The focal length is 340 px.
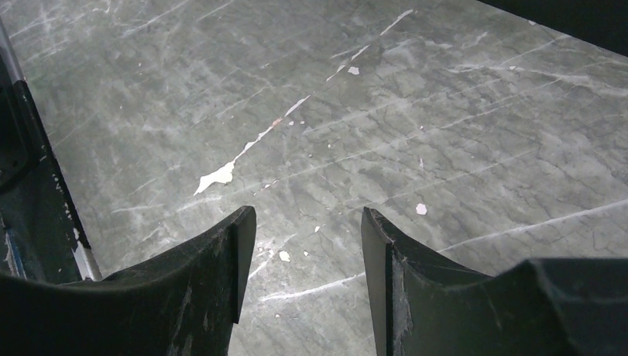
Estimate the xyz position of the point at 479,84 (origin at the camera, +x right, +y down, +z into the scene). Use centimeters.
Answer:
(10.9, -6.2, 21.7)

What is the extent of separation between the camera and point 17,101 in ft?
1.172

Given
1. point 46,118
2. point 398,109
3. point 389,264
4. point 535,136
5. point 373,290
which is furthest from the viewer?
point 46,118

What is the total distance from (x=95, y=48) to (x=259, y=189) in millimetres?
252

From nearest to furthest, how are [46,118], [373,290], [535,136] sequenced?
[373,290] → [535,136] → [46,118]

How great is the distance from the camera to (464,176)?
0.674 feet

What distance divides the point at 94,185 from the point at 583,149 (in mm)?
366

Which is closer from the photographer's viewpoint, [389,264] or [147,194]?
[389,264]

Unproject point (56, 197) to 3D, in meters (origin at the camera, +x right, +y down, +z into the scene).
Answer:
(-0.232, 0.017, 0.307)

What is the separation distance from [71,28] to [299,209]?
341 mm

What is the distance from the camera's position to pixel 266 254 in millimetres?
232

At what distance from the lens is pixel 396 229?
0.115m

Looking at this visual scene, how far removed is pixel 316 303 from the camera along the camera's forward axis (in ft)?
0.702

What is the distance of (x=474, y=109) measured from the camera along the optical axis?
214 mm

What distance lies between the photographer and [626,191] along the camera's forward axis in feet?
0.583

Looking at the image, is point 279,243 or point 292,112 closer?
point 279,243

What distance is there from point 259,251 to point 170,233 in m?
0.078

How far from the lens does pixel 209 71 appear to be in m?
0.290

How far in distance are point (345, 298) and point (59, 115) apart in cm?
33.1

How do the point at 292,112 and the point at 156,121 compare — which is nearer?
the point at 292,112

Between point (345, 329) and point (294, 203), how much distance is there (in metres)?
0.087

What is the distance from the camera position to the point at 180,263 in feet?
0.285

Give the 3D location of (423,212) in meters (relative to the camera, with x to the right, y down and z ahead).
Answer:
(0.069, 0.021, 0.208)
